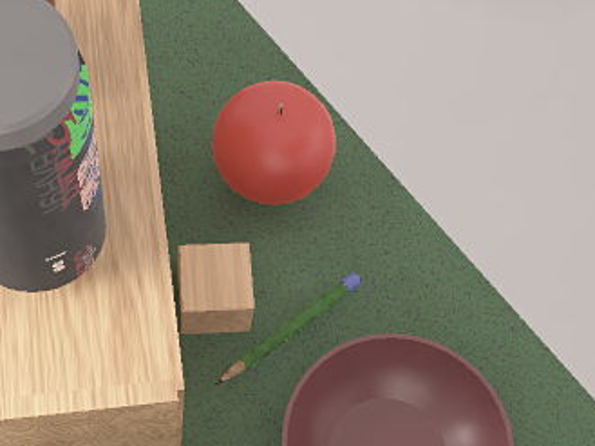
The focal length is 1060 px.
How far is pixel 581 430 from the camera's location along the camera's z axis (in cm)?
68.7

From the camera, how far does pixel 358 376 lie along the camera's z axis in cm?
66.9

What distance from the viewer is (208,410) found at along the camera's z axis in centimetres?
66.3

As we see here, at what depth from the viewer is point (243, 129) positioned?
2.207ft

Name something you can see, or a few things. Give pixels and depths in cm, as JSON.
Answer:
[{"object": "jar", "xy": [8, 132], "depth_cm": 35.4}]

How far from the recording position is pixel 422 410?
675 mm

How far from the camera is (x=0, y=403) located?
45.9 cm

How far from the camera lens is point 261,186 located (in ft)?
2.233
